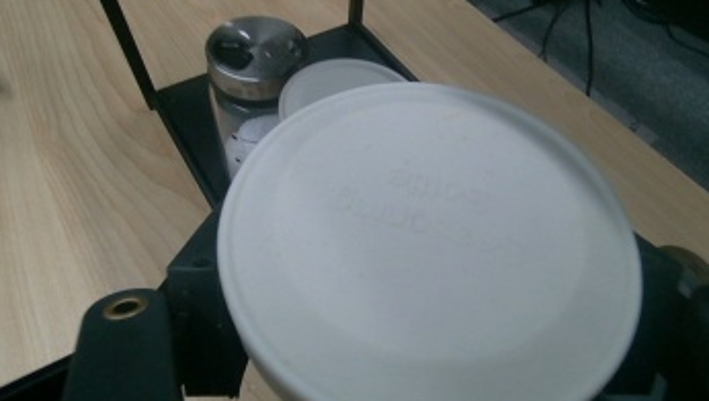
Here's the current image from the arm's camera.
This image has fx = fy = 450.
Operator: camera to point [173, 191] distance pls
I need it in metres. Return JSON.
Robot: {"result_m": 0.32}
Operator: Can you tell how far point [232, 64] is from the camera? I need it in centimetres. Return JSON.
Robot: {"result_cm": 22}
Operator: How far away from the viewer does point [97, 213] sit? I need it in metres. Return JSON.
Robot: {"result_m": 0.30}
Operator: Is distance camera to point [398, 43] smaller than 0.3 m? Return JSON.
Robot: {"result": false}
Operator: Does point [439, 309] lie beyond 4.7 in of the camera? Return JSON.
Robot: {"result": false}
